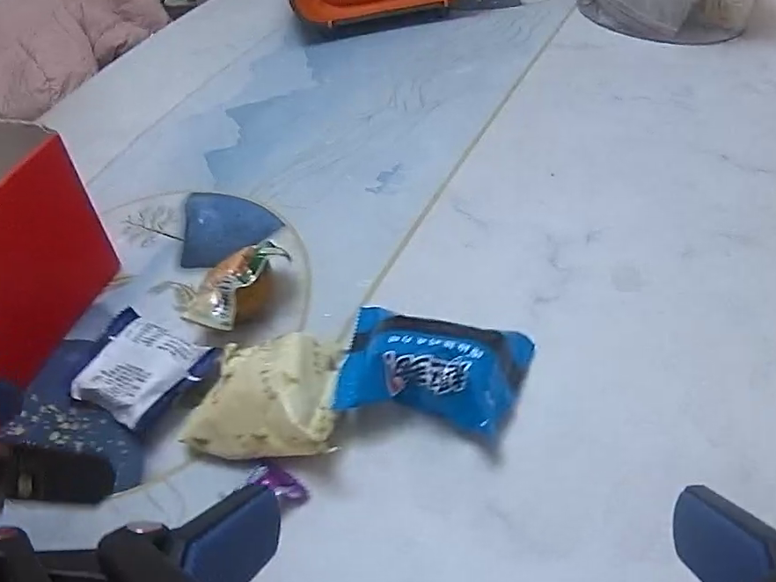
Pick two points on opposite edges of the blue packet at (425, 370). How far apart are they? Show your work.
Actual size ~ 8.2 cm
Endpoints: (346, 356), (520, 388)
Size in pixels = sqrt((520 - 346)**2 + (388 - 356)**2) = 177 px
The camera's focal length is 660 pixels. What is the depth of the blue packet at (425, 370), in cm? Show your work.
Distance = focal length * actual size / size in pixels = 660 * 8.2 / 177 = 30.6 cm
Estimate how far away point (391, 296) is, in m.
0.355
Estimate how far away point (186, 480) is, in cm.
28.3
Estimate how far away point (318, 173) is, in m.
0.435
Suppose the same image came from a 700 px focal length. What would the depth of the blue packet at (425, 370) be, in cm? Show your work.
Distance = focal length * actual size / size in pixels = 700 * 8.2 / 177 = 32.4 cm
